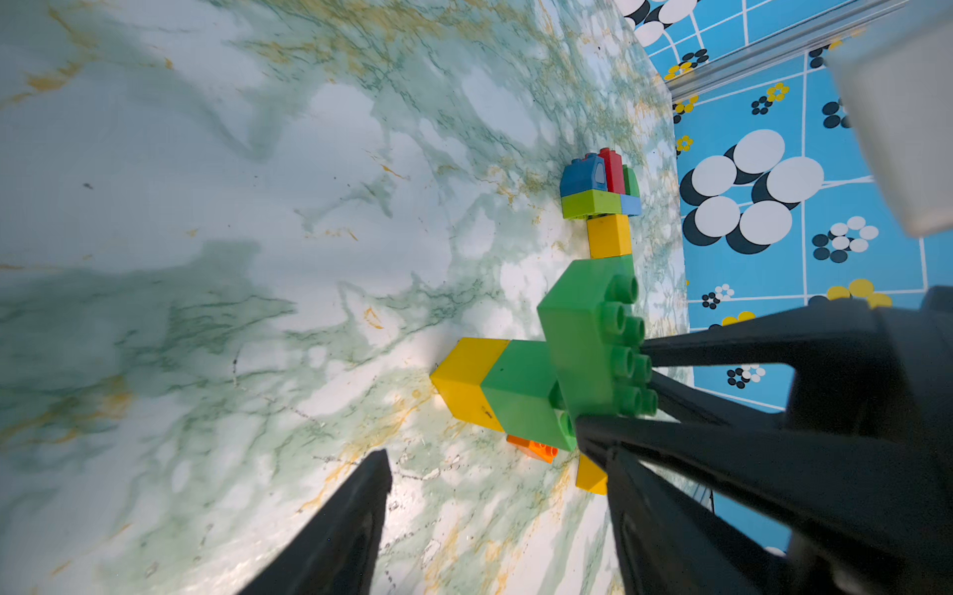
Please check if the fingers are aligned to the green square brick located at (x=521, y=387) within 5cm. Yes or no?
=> yes
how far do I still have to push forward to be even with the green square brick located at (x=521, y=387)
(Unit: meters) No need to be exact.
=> roughly 0.05m
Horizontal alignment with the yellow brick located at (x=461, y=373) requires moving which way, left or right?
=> left
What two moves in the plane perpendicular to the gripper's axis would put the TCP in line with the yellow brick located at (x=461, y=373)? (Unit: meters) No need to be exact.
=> left: 0.02m / down: 0.03m
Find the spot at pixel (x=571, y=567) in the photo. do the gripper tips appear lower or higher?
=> higher
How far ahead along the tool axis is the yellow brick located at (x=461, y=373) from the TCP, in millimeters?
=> roughly 72mm
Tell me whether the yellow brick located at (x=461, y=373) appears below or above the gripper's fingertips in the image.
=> above
